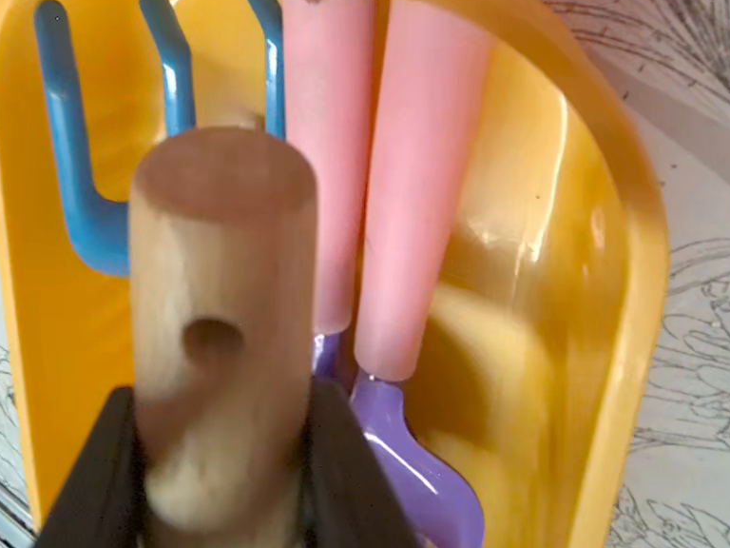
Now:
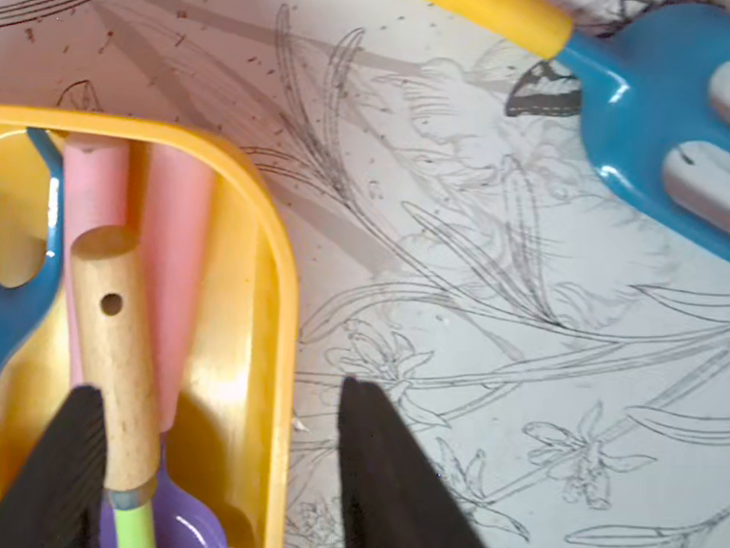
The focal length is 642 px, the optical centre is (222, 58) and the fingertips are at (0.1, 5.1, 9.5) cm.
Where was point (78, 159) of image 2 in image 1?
[301, 12]
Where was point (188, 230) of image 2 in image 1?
[443, 118]
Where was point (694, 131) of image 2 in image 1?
out of view
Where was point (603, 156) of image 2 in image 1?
out of view
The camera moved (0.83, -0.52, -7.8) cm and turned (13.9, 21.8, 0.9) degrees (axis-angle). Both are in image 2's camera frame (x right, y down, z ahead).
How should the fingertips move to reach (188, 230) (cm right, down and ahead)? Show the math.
Match in image 1: (443, 118)
Lens distortion: small, but non-square pixels can throw off triangulation
Depth ≈ 23.1 cm
Right of the camera ≈ -1.2 cm
Down from the camera ≈ 5.8 cm
Offset = (right, down, depth) - fingertips = (-1.2, 5.8, 23.1) - (0.1, 5.1, 9.5) = (-1.3, 0.7, 13.6) cm
If I closed now, would that point be between the fingertips? no
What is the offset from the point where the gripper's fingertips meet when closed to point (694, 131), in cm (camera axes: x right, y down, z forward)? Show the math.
Match in image 1: out of view, so can't triangulate
Depth ≈ 22.4 cm
Right of the camera ≈ 16.5 cm
Down from the camera ≈ 2.4 cm
Offset = (right, down, depth) - fingertips = (16.5, 2.4, 22.4) - (0.1, 5.1, 9.5) = (16.4, -2.7, 12.9) cm
If I closed now, would that point be between the fingertips? no
